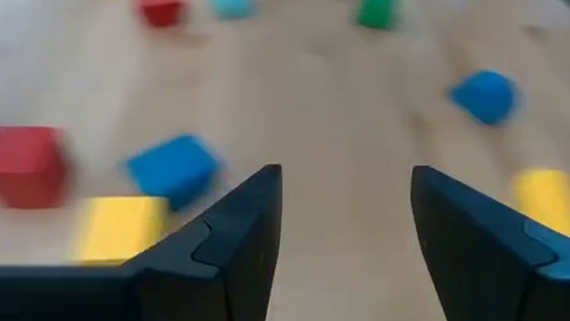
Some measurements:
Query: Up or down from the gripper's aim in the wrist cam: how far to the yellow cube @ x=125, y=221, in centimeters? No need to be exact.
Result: 5 cm down.
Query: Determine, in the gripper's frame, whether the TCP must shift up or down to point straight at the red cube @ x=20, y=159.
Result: Down.
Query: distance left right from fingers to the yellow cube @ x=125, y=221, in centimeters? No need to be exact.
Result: 9 cm left.
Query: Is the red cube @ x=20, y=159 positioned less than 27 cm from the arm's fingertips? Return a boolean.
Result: True
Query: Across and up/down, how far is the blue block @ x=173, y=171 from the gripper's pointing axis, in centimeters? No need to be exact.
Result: 8 cm left, then 4 cm down.
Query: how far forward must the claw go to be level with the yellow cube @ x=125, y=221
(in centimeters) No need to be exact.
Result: ~5 cm.
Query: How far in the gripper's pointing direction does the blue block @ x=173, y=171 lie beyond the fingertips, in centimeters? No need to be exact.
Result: ~9 cm.
